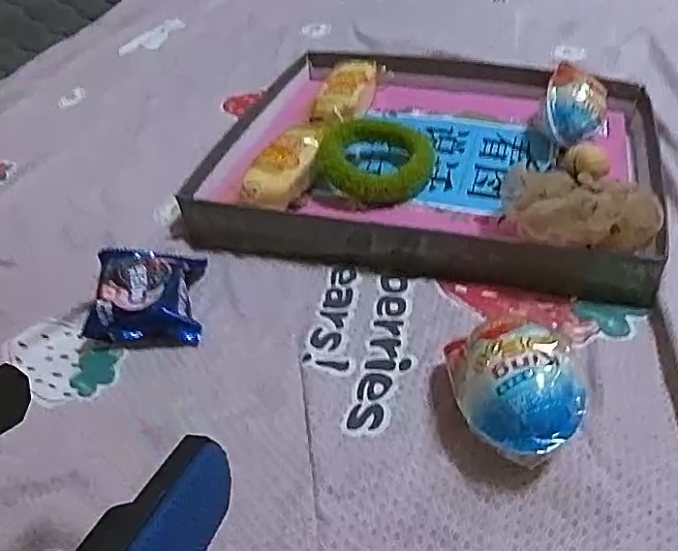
Out of pixel (123, 338) and pixel (9, 58), closest to the camera is pixel (123, 338).
Between pixel (347, 484) and pixel (164, 195), the object deeper in the scene is pixel (164, 195).
As far as I can tell, pixel (215, 337) is 322 mm from the camera.
From pixel (347, 484) to pixel (215, 337) it is 121 mm.
The camera is separated from pixel (425, 466) by 241 mm.
The estimated depth of pixel (553, 62) from the camera is 516 mm.
